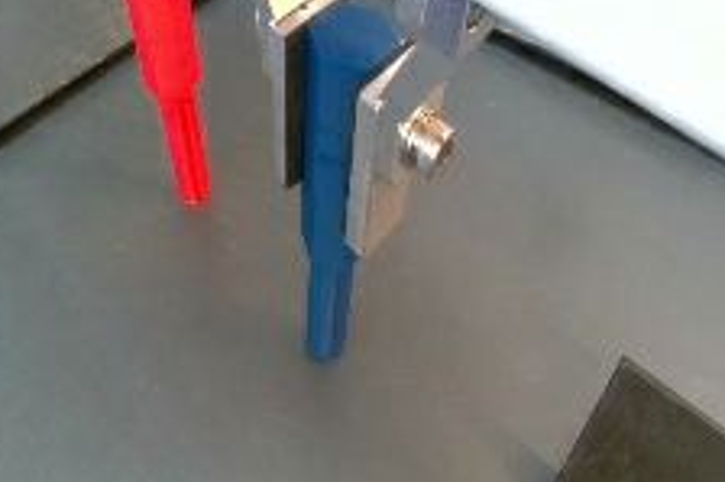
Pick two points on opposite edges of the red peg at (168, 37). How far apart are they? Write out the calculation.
Actual size ~ 2.0 cm
Edges: (137, 45), (191, 32)
Apparent size = sqrt((191 - 137)**2 + (45 - 32)**2) = 56 px
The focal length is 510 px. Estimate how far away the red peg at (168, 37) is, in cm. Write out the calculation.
Distance = focal length * actual size / apparent size = 510 * 2.0 / 56 = 18.2 cm
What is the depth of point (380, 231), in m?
0.148
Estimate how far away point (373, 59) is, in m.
0.127
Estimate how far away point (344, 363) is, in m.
0.194
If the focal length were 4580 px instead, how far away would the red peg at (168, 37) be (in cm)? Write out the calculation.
Distance = focal length * actual size / apparent size = 4580 * 2.0 / 56 = 163.6 cm
